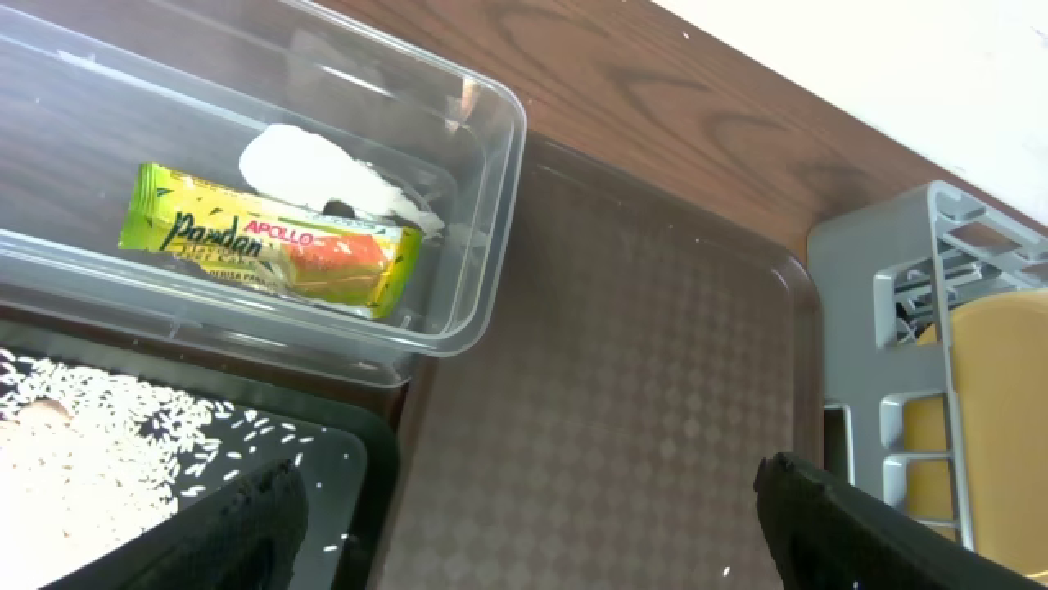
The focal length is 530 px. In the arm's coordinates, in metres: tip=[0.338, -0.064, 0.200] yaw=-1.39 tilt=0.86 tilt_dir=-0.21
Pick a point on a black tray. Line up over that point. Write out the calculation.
Black tray: at (354, 476)
Going straight down, the gripper lands at: (364, 473)
Offset right in the image ≈ -0.004 m
Offset up in the image ≈ -0.001 m
Image right, in the arm's axes = (cos(yaw), sin(yaw)) = (cos(-1.39), sin(-1.39)) = (0.180, -0.984)
Image up, in the arm's axes = (-sin(yaw), cos(yaw)) = (0.984, 0.180)
Move = offset right × image right + offset up × image up = -0.004 × (0.180, -0.984) + (-0.001) × (0.984, 0.180) = (-0.002, 0.004) m
Goal = tip + move = (0.338, -0.064) + (-0.002, 0.004) = (0.336, -0.060) m
Length of the move = √((-0.002)² + 0.004²) = 0.004 m
Already lined up (within 0.02 m)? 0.004 < 0.02, so yes
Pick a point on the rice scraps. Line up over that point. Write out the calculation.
Rice scraps: at (99, 451)
Going straight down, the gripper lands at: (364, 473)
Offset right in the image ≈ -0.114 m
Offset up in the image ≈ 0.008 m
Image right, in the arm's axes = (cos(yaw), sin(yaw)) = (cos(-1.39), sin(-1.39)) = (0.180, -0.984)
Image up, in the arm's axes = (-sin(yaw), cos(yaw)) = (0.984, 0.180)
Move = offset right × image right + offset up × image up = -0.114 × (0.180, -0.984) + 0.008 × (0.984, 0.180) = (-0.013, 0.114) m
Goal = tip + move = (0.338, -0.064) + (-0.013, 0.114) = (0.325, 0.050) m
Length of the move = √((-0.013)² + 0.114²) = 0.115 m
Already lined up (within 0.02 m)? 0.115 ≥ 0.02, so no
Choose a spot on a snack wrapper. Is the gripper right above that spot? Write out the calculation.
Snack wrapper: at (269, 243)
Going straight down, the gripper lands at: (364, 473)
Offset right in the image ≈ -0.061 m
Offset up in the image ≈ 0.110 m
Image right, in the arm's axes = (cos(yaw), sin(yaw)) = (cos(-1.39), sin(-1.39)) = (0.180, -0.984)
Image up, in the arm's axes = (-sin(yaw), cos(yaw)) = (0.984, 0.180)
Move = offset right × image right + offset up × image up = -0.061 × (0.180, -0.984) + 0.110 × (0.984, 0.180) = (0.097, 0.080) m
Goal = tip + move = (0.338, -0.064) + (0.097, 0.080) = (0.435, 0.016) m
Length of the move = √(0.097² + 0.080²) = 0.126 m
Lined up (within 0.02 m)? 0.126 ≥ 0.02, so no
